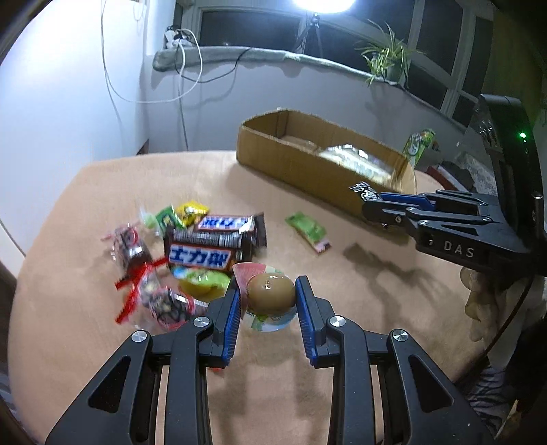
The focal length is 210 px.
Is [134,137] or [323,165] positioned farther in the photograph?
[134,137]

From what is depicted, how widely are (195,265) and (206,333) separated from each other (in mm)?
105

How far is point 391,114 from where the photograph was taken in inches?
26.90

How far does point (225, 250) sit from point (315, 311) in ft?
0.360

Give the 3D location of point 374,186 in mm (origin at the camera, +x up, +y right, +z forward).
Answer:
(46, 118, 214)

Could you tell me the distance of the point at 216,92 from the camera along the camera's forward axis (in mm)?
575

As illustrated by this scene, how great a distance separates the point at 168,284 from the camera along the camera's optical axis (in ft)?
0.545

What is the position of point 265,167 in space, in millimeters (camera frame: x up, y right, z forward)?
(84, -6, 290)

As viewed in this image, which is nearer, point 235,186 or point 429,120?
point 235,186

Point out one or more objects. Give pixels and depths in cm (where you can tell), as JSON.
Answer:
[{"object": "table", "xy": [316, 391], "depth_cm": 12.0}, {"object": "window ledge", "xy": [219, 54]}, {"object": "desk", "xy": [85, 212]}]

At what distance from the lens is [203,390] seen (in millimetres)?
47

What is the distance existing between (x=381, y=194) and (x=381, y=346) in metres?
0.139

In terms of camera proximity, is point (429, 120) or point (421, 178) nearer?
point (421, 178)

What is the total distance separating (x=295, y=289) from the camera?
0.113 m

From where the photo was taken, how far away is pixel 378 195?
169mm

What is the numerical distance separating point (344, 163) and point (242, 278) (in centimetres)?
24.2

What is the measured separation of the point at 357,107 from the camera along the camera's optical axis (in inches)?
26.13

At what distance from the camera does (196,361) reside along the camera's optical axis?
5.5 cm
